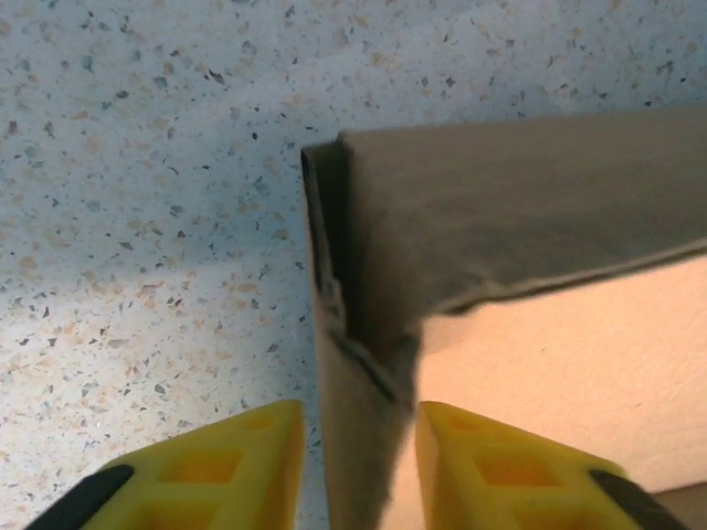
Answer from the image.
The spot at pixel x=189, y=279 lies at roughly 4.8 inches from the camera.
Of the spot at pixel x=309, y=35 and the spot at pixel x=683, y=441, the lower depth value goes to the spot at pixel x=309, y=35.
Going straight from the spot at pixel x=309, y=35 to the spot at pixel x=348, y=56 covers 0.4 inches.
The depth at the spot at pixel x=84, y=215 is 4.5 inches.
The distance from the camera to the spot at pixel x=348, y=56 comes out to 4.5 inches.
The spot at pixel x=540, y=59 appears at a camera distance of 4.9 inches.
